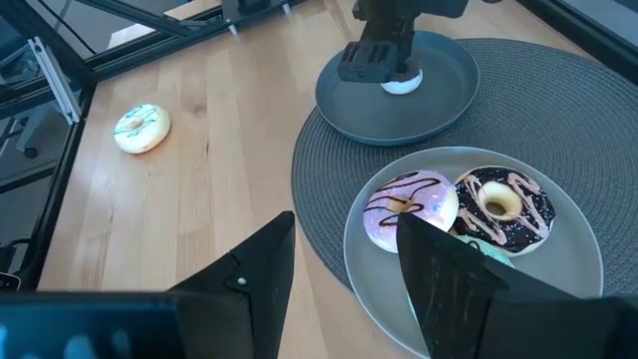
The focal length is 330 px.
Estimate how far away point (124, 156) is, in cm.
49.2
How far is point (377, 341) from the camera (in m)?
0.266
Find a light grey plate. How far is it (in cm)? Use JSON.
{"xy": [563, 263], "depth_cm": 25.3}
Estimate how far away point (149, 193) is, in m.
0.433
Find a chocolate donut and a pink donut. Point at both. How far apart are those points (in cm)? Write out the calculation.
Chocolate donut: pixel (494, 188), depth ≈ 28.0 cm
Pink donut: pixel (420, 193), depth ≈ 27.3 cm
Gap across the image ≈ 6.8 cm
Depth gap = 28.0 - 27.3 = 0.7 cm
Straight-line distance = √(gap across the image² + depth gap²) = √(6.8² + 0.7²) = 6.8 cm
